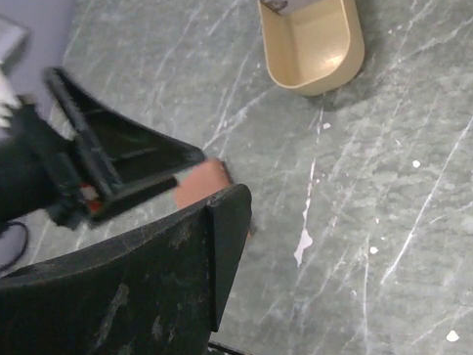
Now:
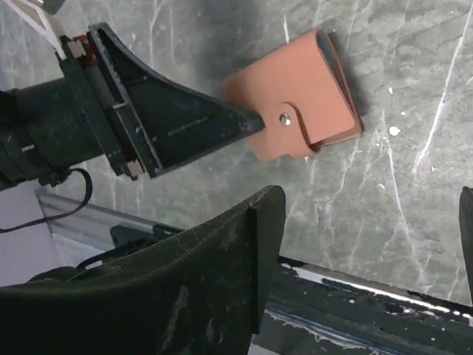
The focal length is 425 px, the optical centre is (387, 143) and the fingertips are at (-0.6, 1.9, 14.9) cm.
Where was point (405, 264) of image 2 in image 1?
out of view
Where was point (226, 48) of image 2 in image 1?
[261, 172]
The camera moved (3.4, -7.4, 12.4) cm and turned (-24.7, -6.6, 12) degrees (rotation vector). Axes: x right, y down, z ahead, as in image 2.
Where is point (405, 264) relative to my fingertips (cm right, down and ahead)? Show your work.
Match in image 1: out of view, so can't triangulate
Estimated depth ≈ 33.5 cm
Right of the camera = (x - centre x) · depth / focal length = (405 - 387) · 33.5 / 425 = 1.4 cm
Down from the camera = (y - centre y) · depth / focal length = (264 - 143) · 33.5 / 425 = 9.5 cm
From the fingertips = (right, down, depth) - fingertips = (1.4, 9.5, 33.5) - (-0.6, 1.9, 14.9) = (2.0, 7.6, 18.6) cm
Would the fingertips close on that exact spot? no
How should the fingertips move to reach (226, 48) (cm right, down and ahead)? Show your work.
Match in image 1: (261, 172)
Lens distortion: small
With the camera's turn undone = (261, 172) rotated by (24.7, 6.6, -12) degrees = (297, 7)
Shift in x = 297 - 226 = 71 px
Pixels from centre = 297 - 387 = -90 px
Depth = (focal length · move right - pixels from centre · move ahead) / shift = (425 · 3.4 - (-90) · 12.4) / 71 = (1445 - (-1116)) / 71 = 2561 / 71 = 36.1 cm
Right of the camera = (x - centre x) · depth / focal length = (226 - 387) · 36.1 / 425 = -13.7 cm
Down from the camera = (y - centre y) · depth / focal length = (48 - 143) · 36.1 / 425 = -8.1 cm
From the fingertips = (right, down, depth) - fingertips = (-13.7, -8.1, 36.1) - (-0.6, 1.9, 14.9) = (-13.1, -10.0, 21.2) cm
Would the fingertips close on that exact spot? no
